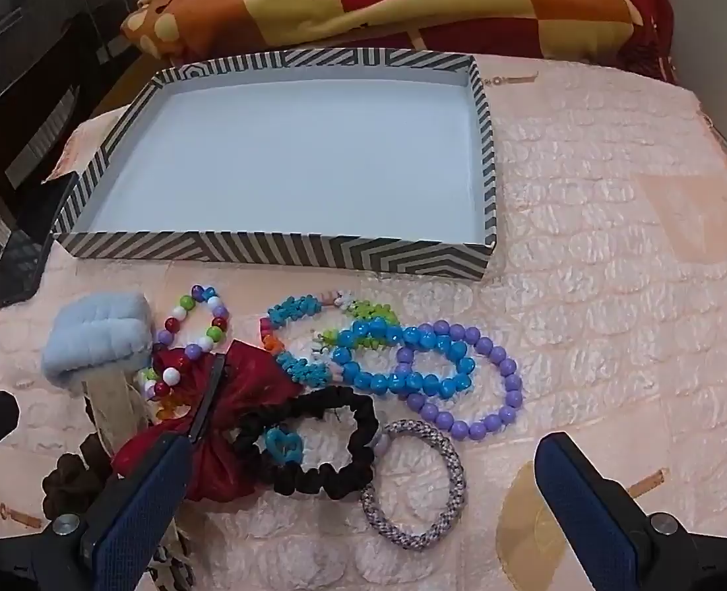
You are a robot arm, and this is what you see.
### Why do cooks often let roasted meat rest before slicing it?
Resting helps the meat hold on to its juices when it is cut.

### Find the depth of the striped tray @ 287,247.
roughly 234 mm

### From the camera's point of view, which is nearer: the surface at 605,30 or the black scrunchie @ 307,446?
the black scrunchie @ 307,446

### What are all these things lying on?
A pale peach quilted cover

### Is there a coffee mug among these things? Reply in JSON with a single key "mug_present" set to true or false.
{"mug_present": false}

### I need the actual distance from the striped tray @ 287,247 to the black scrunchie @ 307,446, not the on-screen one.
roughly 113 mm

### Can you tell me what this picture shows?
Beaded bracelets, hair ties and a red bow lie in a pile in front of an empty, shallow box with striped sides, with two gripper jaws at the bottom of the view.

